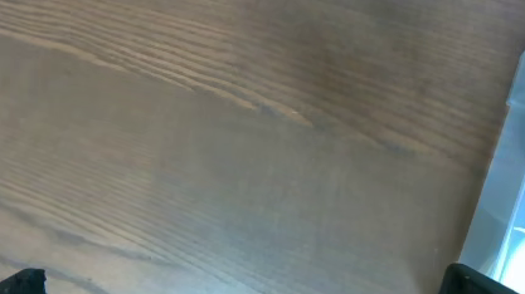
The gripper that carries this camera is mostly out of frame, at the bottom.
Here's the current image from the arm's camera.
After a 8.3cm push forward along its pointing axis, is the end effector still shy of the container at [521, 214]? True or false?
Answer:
True
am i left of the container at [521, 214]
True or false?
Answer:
True
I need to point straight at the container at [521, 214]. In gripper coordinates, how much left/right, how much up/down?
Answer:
19.1cm right; 8.8cm down
